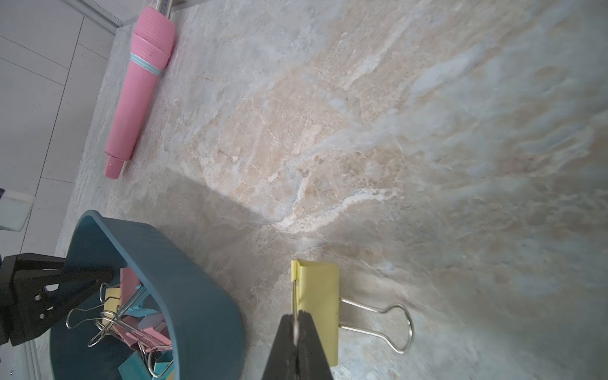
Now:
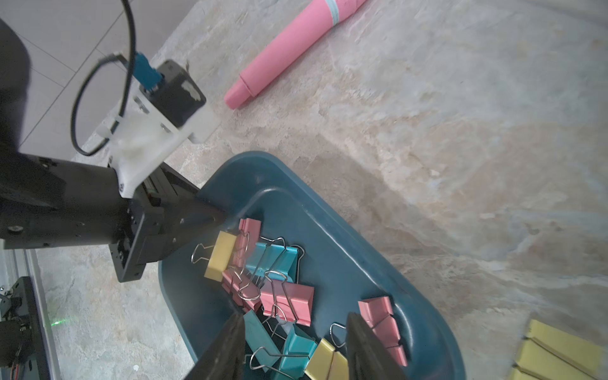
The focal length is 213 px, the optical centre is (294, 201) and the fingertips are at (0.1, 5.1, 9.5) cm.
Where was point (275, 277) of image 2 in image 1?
[149, 312]
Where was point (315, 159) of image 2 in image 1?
[167, 190]
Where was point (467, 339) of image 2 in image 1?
[280, 308]
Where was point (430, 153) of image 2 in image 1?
[230, 142]
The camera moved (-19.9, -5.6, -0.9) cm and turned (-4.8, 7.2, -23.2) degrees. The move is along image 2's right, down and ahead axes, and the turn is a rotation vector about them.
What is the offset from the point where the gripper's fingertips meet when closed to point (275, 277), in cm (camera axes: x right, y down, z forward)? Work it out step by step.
Match in image 1: (149, 312)
Lens distortion: small
Corrected for the turn = (149, 312) rotated by (4.8, -7.2, 23.2) degrees = (79, 226)
Parallax in x = 79 − 275 = -196 px
Pixels from centre = 79 − 294 = -215 px
Depth = (focal length × move right − pixels from centre × move ahead) ÷ parallax = (213 × (-19.9) − (-215) × (-0.9)) ÷ (-196) = (-4238.7 − 193.5) ÷ (-196) = -4432.2 ÷ (-196) = 22.6 cm
Right of the camera ≈ -2.0 cm
Down from the camera ≈ 7.5 cm
Offset = (right, down, depth) − fingertips = (-2.0, 7.5, 22.6) − (0.1, 5.1, 9.5) = (-2.1, 2.4, 13.1) cm
Between the fingers? no
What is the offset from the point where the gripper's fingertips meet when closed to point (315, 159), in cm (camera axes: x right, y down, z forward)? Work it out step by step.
Match in image 1: (167, 190)
Lens distortion: small
Corrected for the turn = (167, 190) rotated by (4.8, -7.2, 23.2) degrees = (146, 110)
Parallax in x = 146 − 315 = -169 px
Pixels from centre = 146 − 294 = -148 px
Depth = (focal length × move right − pixels from centre × move ahead) ÷ parallax = (213 × (-19.9) − (-148) × (-0.9)) ÷ (-169) = (-4238.7 − 133.2) ÷ (-169) = -4371.9 ÷ (-169) = 25.9 cm
Right of the camera ≈ 2.5 cm
Down from the camera ≈ -4.8 cm
Offset = (right, down, depth) − fingertips = (2.5, -4.8, 25.9) − (0.1, 5.1, 9.5) = (2.4, -9.9, 16.4) cm
Between the fingers? no
